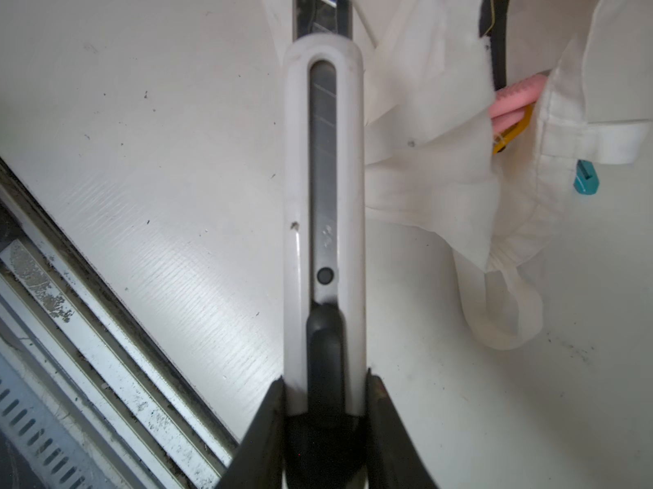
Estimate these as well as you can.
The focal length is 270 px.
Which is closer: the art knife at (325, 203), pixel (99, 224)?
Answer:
the art knife at (325, 203)
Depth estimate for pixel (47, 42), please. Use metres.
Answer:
0.262 metres
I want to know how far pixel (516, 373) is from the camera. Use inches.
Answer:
11.3 inches
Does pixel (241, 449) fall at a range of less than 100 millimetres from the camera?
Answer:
yes
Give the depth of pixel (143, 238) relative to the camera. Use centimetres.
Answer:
26.0 centimetres
